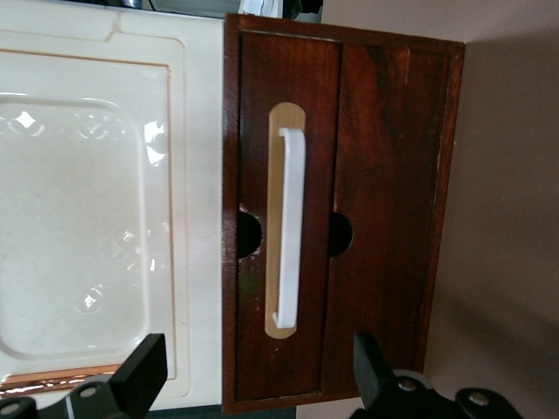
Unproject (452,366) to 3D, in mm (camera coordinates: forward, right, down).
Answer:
(305, 155, 138)

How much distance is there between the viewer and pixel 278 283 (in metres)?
0.30

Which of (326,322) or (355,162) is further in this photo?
(326,322)

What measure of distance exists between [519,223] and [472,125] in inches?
3.56

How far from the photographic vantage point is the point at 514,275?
0.792 feet

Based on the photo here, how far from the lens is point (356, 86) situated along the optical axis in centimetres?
27.6

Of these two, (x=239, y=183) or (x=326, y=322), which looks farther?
(x=326, y=322)

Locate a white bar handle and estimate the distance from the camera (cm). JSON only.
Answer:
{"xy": [290, 230], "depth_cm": 26.0}

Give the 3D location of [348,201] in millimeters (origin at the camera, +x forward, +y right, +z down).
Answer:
(296, 58, -11)

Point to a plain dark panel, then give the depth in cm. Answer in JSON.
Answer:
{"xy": [393, 201], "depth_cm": 30.5}

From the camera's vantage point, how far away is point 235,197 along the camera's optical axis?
0.909ft

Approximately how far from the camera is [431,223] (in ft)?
1.04

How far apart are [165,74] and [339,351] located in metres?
0.29

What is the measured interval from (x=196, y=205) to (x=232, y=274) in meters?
0.07

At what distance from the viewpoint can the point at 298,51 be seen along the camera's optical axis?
26.2 centimetres

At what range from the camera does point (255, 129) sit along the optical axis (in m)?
0.27

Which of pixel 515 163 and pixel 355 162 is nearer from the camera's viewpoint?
pixel 515 163

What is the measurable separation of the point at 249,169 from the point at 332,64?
0.11 metres

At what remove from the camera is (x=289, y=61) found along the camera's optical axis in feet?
0.86
